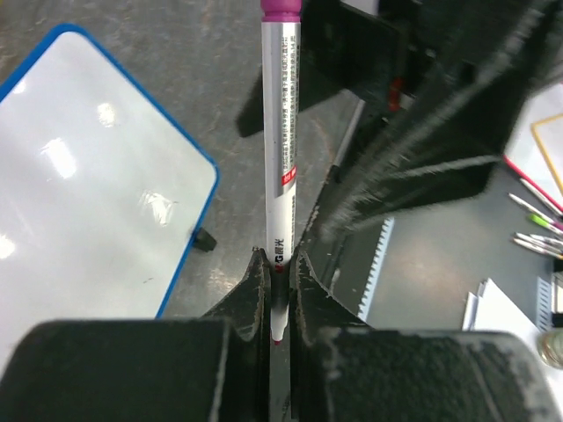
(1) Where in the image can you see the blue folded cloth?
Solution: Not visible.
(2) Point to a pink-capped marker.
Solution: (280, 132)
